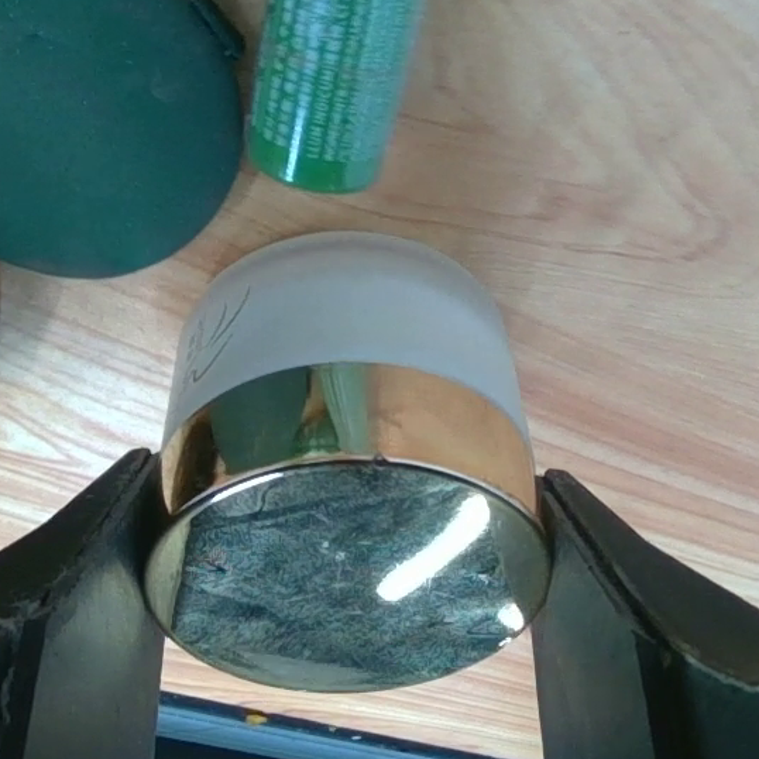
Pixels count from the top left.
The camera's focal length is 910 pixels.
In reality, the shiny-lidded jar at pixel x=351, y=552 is 5.1cm wide.
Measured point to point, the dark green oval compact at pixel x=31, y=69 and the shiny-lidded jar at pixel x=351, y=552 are 7.4cm apart.
